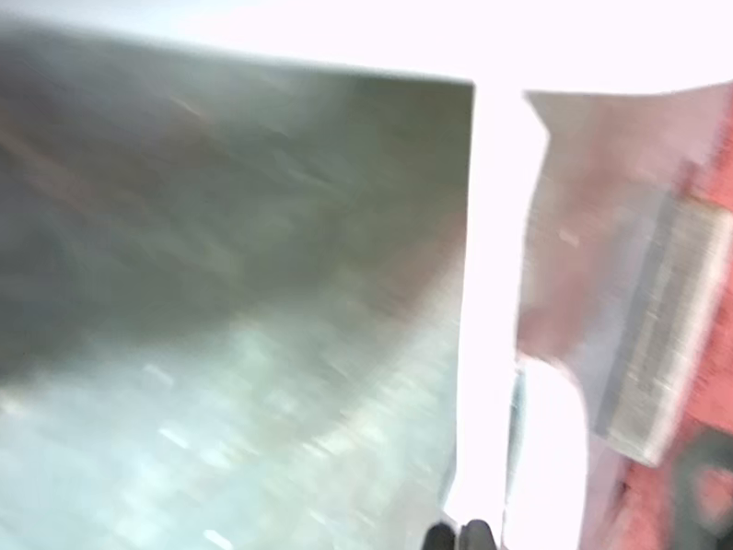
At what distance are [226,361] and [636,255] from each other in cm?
28.8

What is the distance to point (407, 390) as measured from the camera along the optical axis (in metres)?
0.178

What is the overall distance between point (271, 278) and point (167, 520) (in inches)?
1.73

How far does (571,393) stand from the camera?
21.6 centimetres

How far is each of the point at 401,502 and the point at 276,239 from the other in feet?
0.361

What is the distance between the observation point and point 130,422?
0.109 meters

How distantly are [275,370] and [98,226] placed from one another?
5.0cm

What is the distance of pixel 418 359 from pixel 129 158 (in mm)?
105

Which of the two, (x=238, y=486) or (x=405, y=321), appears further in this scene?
(x=405, y=321)

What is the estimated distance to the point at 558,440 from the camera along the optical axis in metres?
0.209

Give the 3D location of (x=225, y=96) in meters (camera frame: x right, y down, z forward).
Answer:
(-0.022, -0.027, 0.100)

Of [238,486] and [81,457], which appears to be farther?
[238,486]

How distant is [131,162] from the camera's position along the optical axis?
3.66 inches

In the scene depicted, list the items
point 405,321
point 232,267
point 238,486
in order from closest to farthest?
1. point 232,267
2. point 238,486
3. point 405,321

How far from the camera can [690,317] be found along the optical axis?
370mm

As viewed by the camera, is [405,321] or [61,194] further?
[405,321]

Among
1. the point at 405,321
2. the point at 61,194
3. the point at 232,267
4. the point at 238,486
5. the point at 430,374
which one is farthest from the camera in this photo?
the point at 430,374

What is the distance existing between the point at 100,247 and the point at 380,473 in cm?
11.2

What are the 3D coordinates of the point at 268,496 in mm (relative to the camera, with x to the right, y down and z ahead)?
(-20, 44, 146)

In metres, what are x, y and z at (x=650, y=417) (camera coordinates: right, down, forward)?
(0.182, 0.085, 0.384)

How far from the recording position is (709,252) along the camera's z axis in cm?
36.0

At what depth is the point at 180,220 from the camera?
102mm

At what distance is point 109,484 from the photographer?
0.364 ft
